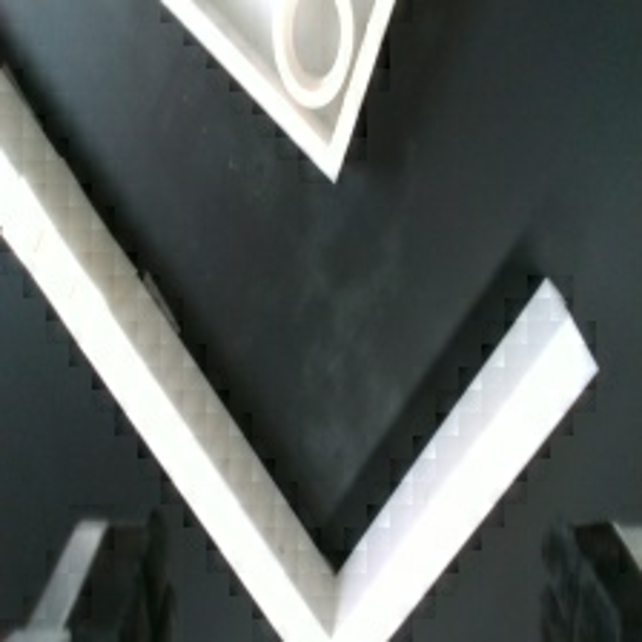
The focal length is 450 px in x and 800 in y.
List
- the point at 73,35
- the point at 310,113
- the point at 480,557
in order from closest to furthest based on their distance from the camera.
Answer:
the point at 310,113 → the point at 73,35 → the point at 480,557

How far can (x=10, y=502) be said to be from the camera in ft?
0.93

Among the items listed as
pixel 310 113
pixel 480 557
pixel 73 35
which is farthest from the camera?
pixel 480 557

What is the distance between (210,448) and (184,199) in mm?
73

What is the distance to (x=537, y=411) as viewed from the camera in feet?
0.67

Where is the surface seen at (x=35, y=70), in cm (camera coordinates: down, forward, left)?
(-7.0, 22.8, 14.6)

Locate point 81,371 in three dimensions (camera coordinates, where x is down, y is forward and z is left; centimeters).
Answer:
(1.8, 26.0, 14.0)

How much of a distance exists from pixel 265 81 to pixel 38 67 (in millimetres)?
126

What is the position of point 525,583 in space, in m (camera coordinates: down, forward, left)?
(0.086, 0.260, -0.115)

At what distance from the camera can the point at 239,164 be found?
228mm

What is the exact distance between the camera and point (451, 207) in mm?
222

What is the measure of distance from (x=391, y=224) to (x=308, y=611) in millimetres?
123

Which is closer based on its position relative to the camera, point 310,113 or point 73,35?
point 310,113

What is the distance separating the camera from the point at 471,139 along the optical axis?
0.21 m

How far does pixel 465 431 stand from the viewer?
22.4 cm

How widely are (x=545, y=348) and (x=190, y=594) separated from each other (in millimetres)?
220

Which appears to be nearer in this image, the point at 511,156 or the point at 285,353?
the point at 511,156

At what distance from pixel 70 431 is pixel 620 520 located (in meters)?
0.31

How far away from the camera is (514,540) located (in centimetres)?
25.5

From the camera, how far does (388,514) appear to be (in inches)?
9.89

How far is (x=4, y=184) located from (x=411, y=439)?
0.21 meters

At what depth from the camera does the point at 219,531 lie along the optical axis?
0.773 feet

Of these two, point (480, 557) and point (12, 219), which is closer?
point (12, 219)
